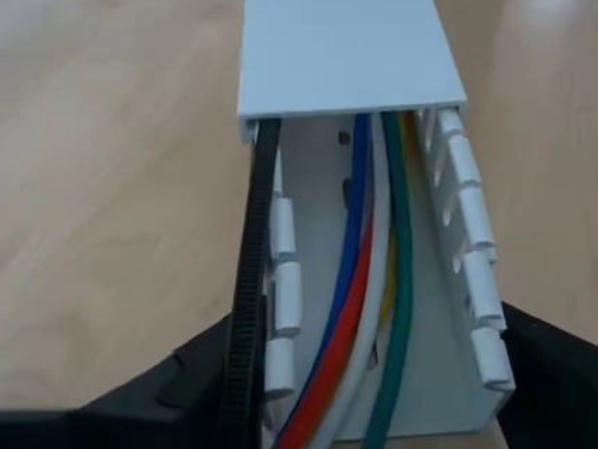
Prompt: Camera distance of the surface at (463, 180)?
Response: Roughly 3.6 inches

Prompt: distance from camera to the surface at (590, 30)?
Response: Roughly 7.1 inches

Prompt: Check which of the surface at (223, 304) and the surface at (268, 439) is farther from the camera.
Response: The surface at (223, 304)

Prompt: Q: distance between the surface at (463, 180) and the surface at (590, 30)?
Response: Roughly 5.7 inches

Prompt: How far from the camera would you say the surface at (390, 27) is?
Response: Roughly 4.6 inches

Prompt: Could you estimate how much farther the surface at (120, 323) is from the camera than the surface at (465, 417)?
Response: Roughly 1.2 inches

